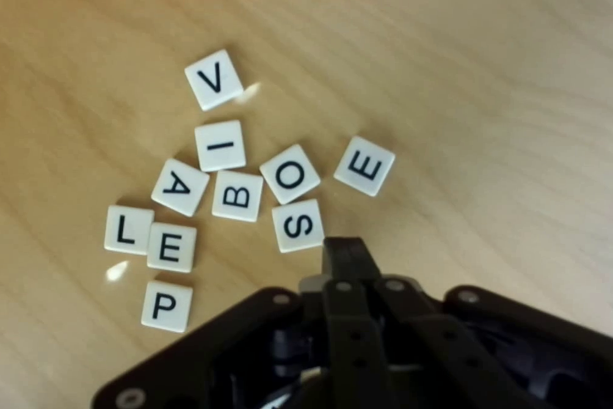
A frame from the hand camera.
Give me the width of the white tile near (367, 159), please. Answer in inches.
about 0.8 in
